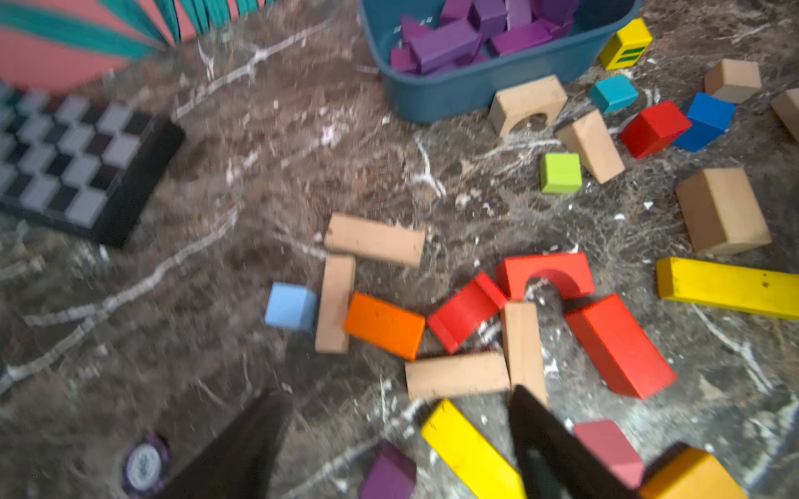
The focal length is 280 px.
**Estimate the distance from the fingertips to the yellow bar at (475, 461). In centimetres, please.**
14.4 centimeters

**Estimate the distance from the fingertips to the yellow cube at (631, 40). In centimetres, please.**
37.8 centimeters

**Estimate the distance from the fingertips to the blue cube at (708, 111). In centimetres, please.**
34.4 centimeters

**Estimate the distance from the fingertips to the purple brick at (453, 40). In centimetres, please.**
30.1 centimeters

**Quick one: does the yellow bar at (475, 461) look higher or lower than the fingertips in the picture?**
lower

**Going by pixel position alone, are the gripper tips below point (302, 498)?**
no

